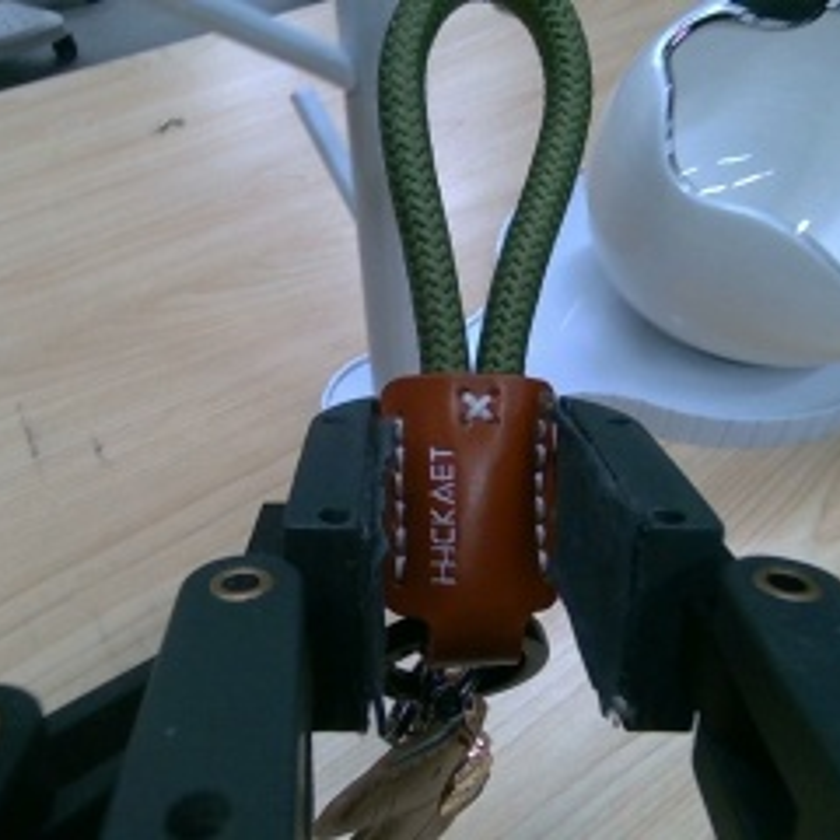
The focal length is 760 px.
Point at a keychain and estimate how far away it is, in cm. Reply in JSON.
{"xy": [474, 509], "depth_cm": 9.4}
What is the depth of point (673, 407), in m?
0.264
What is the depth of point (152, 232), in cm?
35.9
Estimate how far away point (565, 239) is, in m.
0.331
